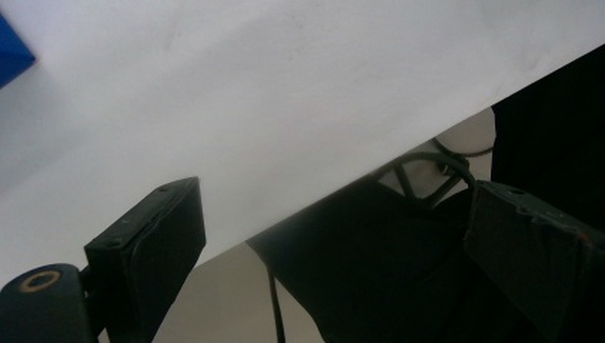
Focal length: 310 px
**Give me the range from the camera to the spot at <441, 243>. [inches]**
It's about 10.7 inches away.

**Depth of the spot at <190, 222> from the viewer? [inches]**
Somewhere near 3.6 inches.

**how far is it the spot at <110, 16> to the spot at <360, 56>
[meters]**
I'd say 0.130 meters.

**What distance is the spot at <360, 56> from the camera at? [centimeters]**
Looks like 16.6 centimeters.

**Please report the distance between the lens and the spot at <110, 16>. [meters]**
Approximately 0.155 meters.

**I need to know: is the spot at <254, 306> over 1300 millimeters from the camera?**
no

